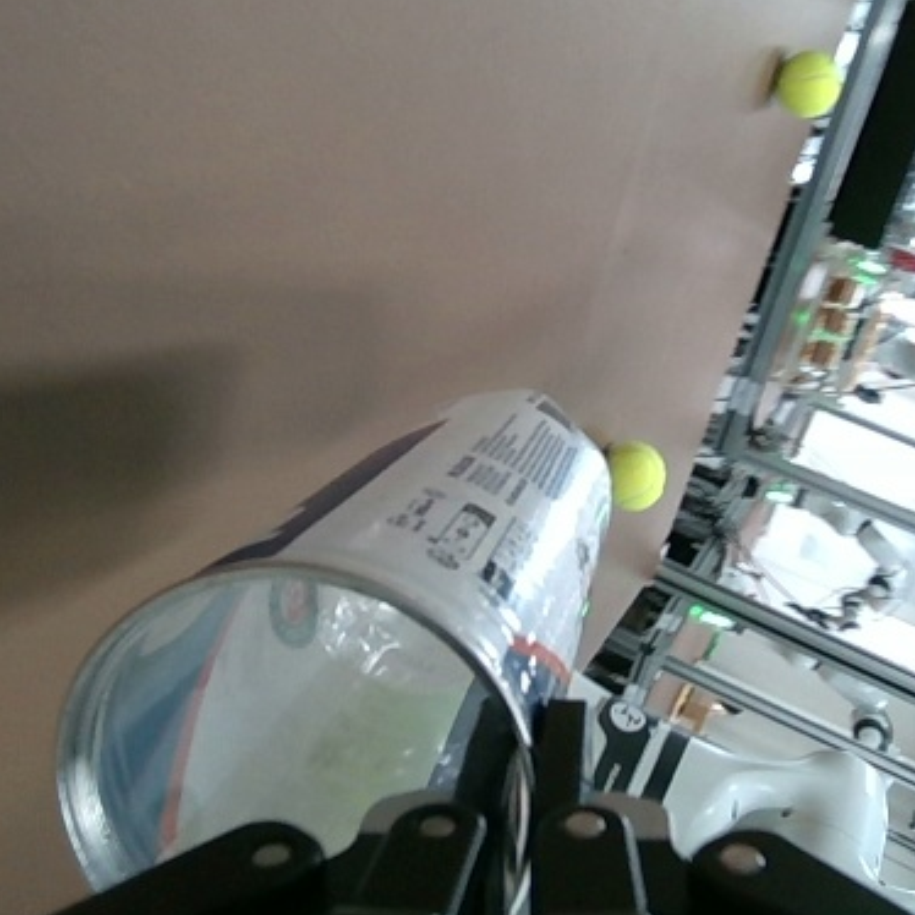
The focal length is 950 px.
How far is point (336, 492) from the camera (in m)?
0.186
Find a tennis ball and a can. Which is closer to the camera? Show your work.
Tennis ball: at (811, 79), depth ~ 99.4 cm
Can: at (370, 654), depth ~ 18.9 cm
Comparison: 18.9 < 99.4
Closer: can
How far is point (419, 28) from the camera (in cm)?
36.5
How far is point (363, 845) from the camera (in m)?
0.123
